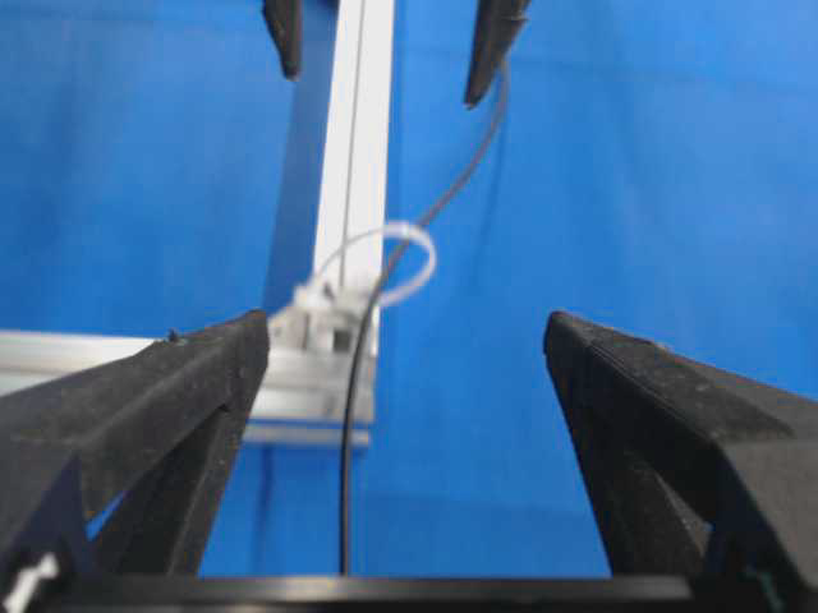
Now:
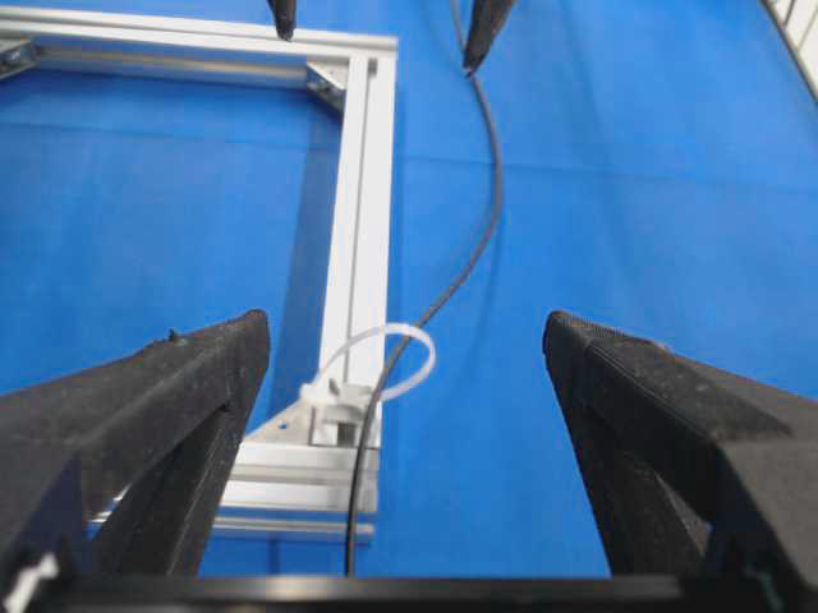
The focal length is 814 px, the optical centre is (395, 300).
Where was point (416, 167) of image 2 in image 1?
[416, 59]
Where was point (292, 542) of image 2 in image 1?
[286, 450]
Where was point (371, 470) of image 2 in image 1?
[367, 379]
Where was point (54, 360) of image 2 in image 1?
[34, 262]
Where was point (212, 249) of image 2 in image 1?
[200, 145]
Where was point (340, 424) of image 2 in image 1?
[336, 330]
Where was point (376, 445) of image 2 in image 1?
[372, 353]
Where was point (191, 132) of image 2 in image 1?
[175, 18]
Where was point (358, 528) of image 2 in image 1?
[354, 439]
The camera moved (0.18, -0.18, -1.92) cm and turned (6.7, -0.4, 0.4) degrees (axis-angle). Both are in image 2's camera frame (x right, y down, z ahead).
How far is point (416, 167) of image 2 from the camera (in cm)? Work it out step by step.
In image 1: (416, 59)
Lens distortion: small
With the camera's turn undone = (416, 59) rotated by (-6.7, 0.4, -0.4) degrees = (420, 159)
Shift in y = 159 − 167 = -8 px, too small to triangulate
Depth by eye ≈ 52.0 cm
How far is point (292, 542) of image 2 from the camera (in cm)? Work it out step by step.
In image 1: (286, 450)
Lens distortion: small
With the camera's turn undone = (286, 450) rotated by (-6.7, 0.4, -0.4) degrees = (290, 552)
Shift in y = 552 − 542 = 10 px
Pixels from centre = 552 − 300 = 252 px
Depth = (focal length × move down − pixels from centre × move ahead) / shift = (814 × (-0.18) − 252 × (-1.92)) / 10 = (-146.52 − (-483.84)) / 10 = 337.32 / 10 = 33.7 cm
